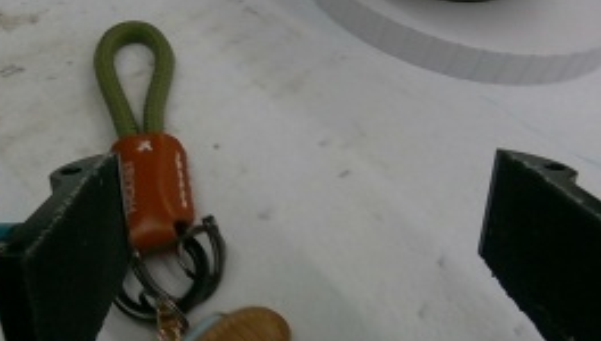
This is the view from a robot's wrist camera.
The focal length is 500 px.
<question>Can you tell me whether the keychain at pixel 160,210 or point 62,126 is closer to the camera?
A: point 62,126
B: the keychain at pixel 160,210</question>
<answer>B</answer>
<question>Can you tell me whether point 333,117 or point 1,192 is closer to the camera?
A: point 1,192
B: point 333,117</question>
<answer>A</answer>
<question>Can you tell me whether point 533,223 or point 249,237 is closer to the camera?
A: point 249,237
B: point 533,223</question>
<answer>B</answer>
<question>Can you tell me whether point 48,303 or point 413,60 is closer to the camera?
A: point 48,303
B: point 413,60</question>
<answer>A</answer>
